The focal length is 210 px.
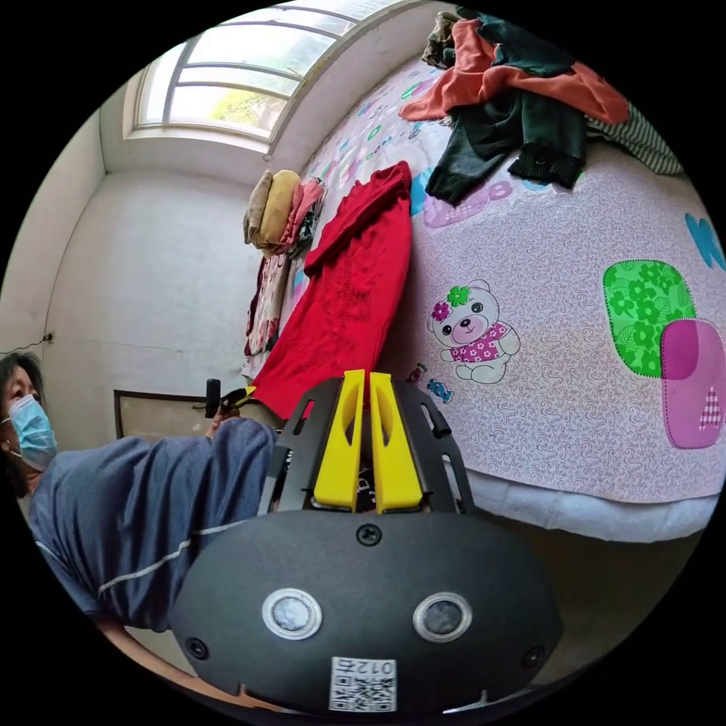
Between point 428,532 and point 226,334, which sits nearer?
point 428,532

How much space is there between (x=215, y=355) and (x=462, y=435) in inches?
111.14

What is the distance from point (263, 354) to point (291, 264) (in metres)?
0.73

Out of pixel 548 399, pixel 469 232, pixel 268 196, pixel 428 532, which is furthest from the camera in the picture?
pixel 268 196

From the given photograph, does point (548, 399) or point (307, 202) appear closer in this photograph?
point (548, 399)

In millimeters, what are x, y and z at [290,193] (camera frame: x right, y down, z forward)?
(-422, -1001, 914)

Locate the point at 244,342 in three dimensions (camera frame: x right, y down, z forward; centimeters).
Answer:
(-155.3, -34.9, 247.2)

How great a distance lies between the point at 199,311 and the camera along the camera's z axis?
2075 mm

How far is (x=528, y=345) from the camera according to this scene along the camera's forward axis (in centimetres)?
24.5

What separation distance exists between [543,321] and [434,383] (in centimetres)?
20.4

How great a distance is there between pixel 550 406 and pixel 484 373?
0.362 feet

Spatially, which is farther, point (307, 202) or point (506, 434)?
point (307, 202)

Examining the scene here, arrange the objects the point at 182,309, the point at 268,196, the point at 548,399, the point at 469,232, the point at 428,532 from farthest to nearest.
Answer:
1. the point at 182,309
2. the point at 268,196
3. the point at 469,232
4. the point at 548,399
5. the point at 428,532

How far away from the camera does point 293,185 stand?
907 mm

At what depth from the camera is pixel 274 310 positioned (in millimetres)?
1337

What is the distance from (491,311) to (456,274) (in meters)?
0.10

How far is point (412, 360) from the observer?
0.41 m

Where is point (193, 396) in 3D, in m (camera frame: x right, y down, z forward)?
(-2.108, 0.325, 2.107)

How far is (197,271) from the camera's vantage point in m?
1.99

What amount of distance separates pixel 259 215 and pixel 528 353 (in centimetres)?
134.7

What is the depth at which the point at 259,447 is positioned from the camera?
1.189 ft

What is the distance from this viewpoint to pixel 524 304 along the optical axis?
25.3 centimetres

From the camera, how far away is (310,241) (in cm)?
107.4
